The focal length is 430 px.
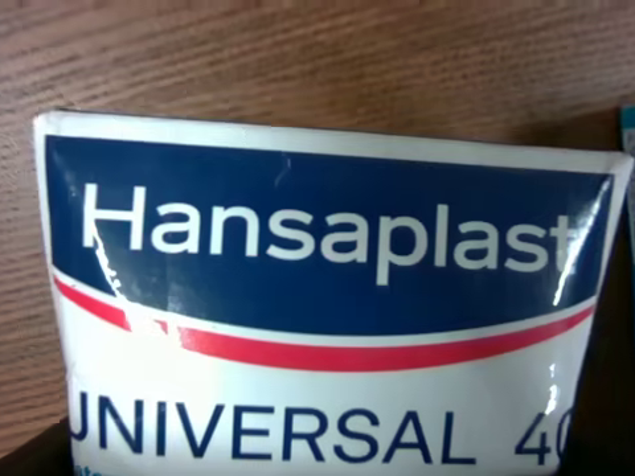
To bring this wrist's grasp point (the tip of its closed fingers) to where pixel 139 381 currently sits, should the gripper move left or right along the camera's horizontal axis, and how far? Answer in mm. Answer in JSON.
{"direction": "left", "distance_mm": 22}

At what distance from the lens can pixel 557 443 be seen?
2.43 inches

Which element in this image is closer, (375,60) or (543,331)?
(543,331)

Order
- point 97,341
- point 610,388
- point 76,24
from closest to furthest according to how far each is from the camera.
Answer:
point 97,341, point 76,24, point 610,388

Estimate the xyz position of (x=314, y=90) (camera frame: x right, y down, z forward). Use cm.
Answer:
(-0.1, -3.2, 9.4)

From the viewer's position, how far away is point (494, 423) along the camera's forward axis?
2.46 inches

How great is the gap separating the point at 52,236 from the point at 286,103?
0.183ft

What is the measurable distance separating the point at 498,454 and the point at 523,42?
3.32 inches

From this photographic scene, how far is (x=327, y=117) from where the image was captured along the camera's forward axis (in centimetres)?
9.5

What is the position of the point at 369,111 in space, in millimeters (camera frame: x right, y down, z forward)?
(12, -28, 95)

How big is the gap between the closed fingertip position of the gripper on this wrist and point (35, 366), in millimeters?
66

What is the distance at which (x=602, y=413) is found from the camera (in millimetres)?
112

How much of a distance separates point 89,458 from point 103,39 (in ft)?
0.267

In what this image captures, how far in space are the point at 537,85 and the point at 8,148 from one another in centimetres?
11.9

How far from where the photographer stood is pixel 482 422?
0.204 ft

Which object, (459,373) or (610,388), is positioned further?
(610,388)

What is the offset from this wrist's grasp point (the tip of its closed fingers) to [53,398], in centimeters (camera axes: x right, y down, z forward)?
(-6.2, 0.5, 0.7)

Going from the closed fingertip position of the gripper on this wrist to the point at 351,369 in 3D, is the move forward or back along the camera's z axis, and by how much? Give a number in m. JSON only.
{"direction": "back", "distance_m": 0.036}

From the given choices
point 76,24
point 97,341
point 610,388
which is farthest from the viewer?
point 610,388

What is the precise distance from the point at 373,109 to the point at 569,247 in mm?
52

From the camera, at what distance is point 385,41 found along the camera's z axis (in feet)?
0.306

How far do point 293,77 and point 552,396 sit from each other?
0.253ft

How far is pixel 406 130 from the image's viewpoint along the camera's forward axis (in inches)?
3.81

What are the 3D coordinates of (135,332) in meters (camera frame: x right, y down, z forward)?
(-0.024, 0.013, 0.057)

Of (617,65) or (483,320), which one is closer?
(483,320)

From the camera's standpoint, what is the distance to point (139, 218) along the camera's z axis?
56 millimetres

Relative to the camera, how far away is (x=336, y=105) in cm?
9.5
